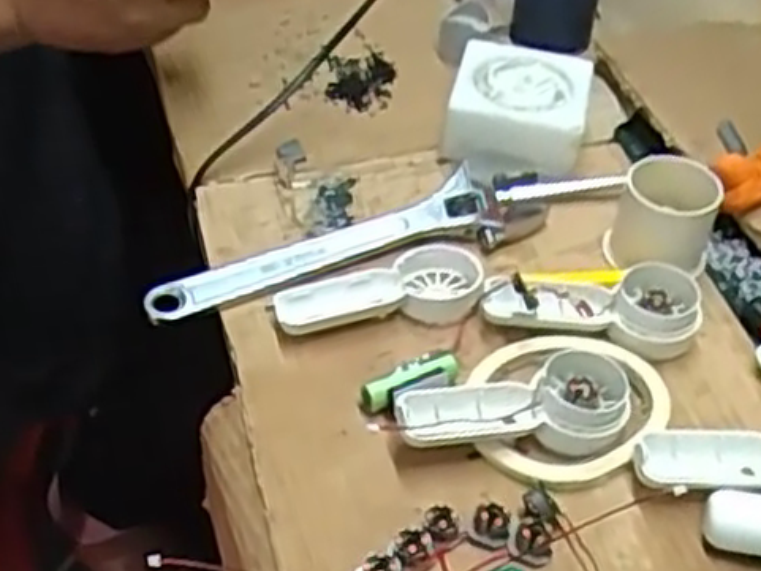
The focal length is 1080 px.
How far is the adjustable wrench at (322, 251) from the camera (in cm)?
59.5
